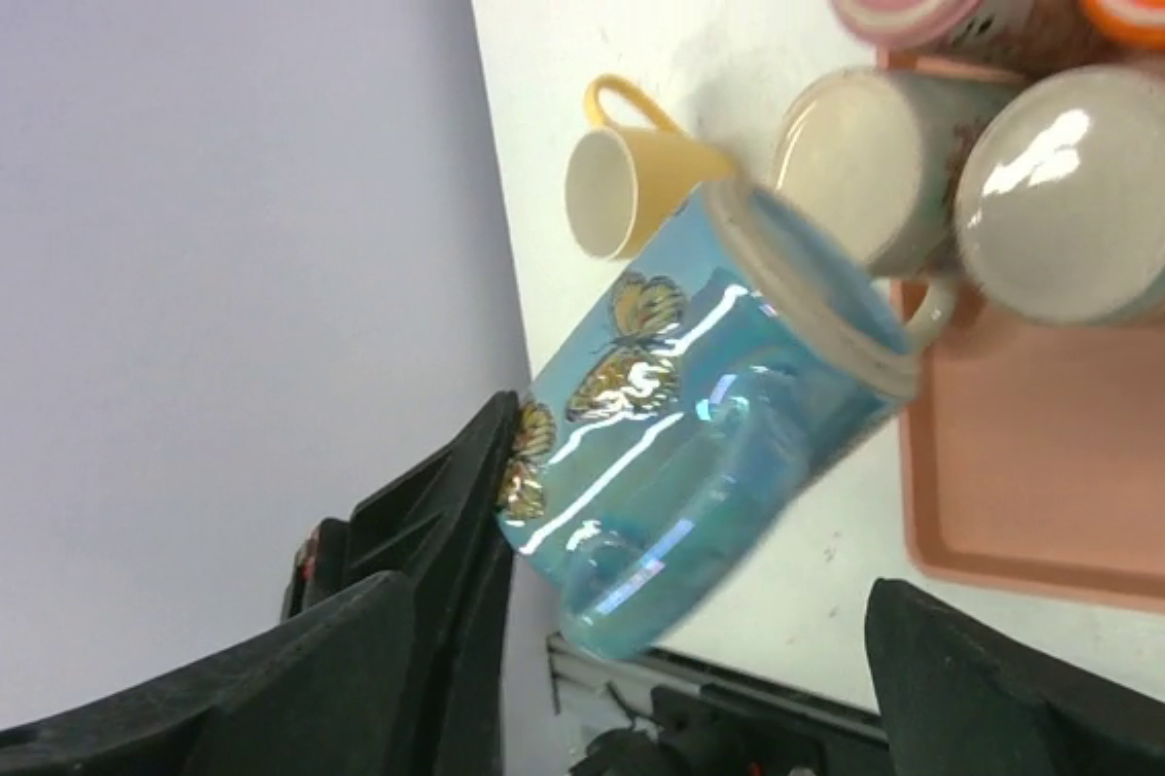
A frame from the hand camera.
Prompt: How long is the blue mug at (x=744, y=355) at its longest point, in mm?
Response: 121 mm.

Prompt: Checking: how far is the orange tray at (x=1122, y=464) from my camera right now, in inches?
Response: 14.9 in.

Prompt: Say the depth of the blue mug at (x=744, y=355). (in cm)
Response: 19.4 cm.

